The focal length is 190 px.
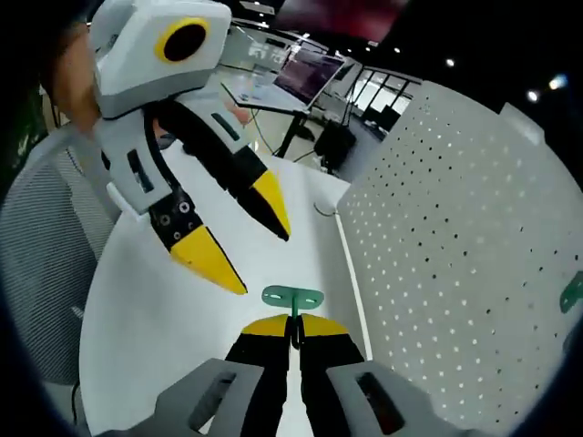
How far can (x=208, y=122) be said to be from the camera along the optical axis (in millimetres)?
102

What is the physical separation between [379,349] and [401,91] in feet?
18.139

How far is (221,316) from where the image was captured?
210 millimetres

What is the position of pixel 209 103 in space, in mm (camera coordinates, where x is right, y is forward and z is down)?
(-59, 103, -84)

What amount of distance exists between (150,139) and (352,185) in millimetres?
399

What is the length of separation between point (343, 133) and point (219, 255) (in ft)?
8.146

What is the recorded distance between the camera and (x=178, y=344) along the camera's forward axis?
0.531 ft

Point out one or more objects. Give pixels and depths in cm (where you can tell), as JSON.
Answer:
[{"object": "pegboard", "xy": [464, 255]}, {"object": "green hook", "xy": [292, 298], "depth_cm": 13.2}, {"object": "white table", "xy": [164, 328], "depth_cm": 16.5}]

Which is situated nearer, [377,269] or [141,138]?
[141,138]

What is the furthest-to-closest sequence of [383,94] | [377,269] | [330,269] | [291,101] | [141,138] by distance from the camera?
[383,94] > [291,101] > [330,269] > [377,269] > [141,138]

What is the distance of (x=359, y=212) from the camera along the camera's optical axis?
36.9cm

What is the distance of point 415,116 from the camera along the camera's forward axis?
0.250 metres

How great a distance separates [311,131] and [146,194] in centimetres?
356.5

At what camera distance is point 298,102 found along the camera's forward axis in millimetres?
591

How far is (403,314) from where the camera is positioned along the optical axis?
21.8cm

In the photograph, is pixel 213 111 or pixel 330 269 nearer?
pixel 213 111

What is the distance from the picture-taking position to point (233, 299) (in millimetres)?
233

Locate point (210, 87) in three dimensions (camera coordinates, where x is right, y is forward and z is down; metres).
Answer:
(-0.061, 0.104, -0.100)
